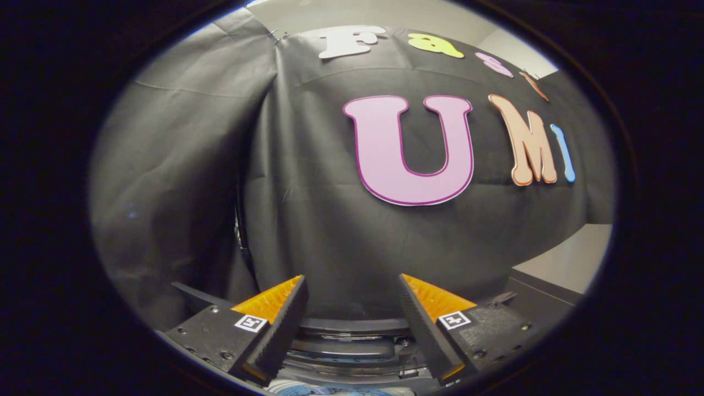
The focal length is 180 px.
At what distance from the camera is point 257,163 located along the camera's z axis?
13.79 inches

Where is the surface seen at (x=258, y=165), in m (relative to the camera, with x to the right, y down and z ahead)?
(-0.220, -0.103, 0.351)

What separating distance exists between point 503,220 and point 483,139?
0.239m

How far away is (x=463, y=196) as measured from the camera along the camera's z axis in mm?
362

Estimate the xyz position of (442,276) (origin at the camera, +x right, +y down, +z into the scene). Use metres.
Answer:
(0.214, 0.205, 0.380)

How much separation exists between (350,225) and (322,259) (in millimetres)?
121

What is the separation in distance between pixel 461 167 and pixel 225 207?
52.1 centimetres

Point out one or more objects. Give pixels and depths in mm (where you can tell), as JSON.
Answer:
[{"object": "black cloth wall", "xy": [308, 209], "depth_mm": 418}, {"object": "pale wall", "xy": [572, 261]}]

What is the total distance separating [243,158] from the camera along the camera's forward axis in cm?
33.8

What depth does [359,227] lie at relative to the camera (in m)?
0.408

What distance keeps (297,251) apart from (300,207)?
12.2 cm

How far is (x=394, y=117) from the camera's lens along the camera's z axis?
359mm

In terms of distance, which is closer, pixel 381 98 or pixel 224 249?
pixel 224 249

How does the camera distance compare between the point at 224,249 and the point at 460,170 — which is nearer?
the point at 224,249

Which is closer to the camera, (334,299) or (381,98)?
(381,98)

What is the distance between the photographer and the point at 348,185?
1.332ft

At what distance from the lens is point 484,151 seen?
33.4 cm

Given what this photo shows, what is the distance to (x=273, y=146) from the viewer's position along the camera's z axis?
1.239 feet
